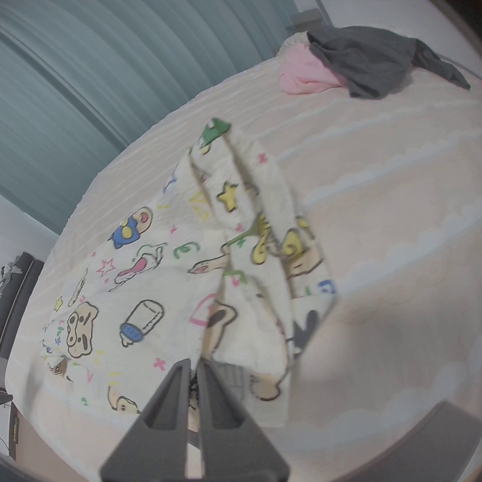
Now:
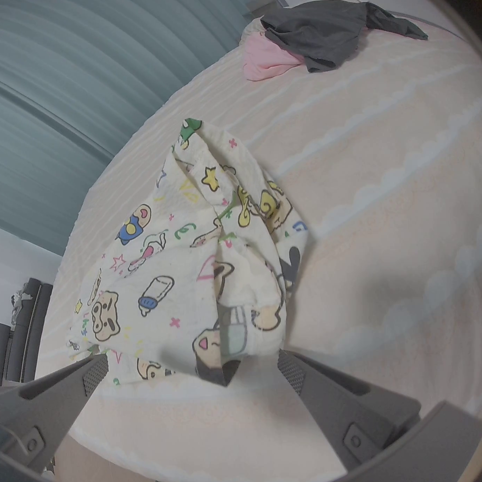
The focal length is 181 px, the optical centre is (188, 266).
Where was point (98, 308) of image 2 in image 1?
[74, 319]
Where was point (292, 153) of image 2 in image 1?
[324, 183]
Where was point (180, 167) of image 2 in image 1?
[194, 174]
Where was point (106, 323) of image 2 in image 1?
[80, 339]
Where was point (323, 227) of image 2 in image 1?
[348, 284]
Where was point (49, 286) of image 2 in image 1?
[41, 264]
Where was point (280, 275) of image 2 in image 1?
[290, 339]
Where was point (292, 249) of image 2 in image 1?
[311, 313]
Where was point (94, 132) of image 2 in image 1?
[114, 117]
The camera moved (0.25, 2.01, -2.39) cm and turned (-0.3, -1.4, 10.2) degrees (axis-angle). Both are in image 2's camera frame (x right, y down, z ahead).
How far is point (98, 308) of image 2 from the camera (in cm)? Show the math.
Match in image 1: (74, 319)
Lens distortion: too large to triangulate
Depth by eye ≈ 16.8 cm
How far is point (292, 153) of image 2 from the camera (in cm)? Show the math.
Match in image 1: (324, 183)
Lens distortion: too large to triangulate
Depth by eye ≈ 14.5 cm
